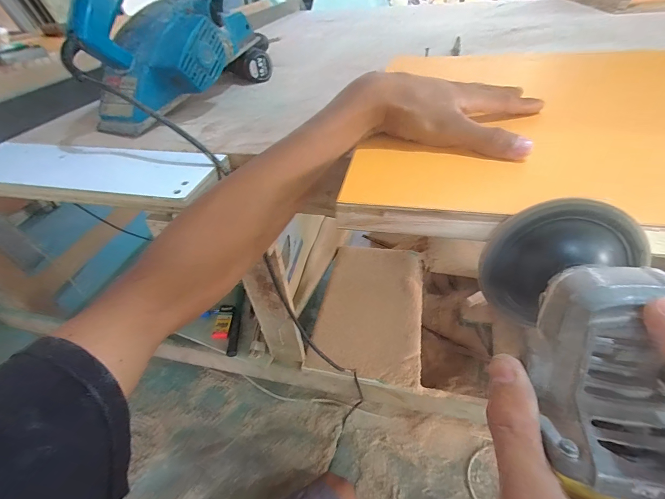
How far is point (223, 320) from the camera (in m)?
0.899
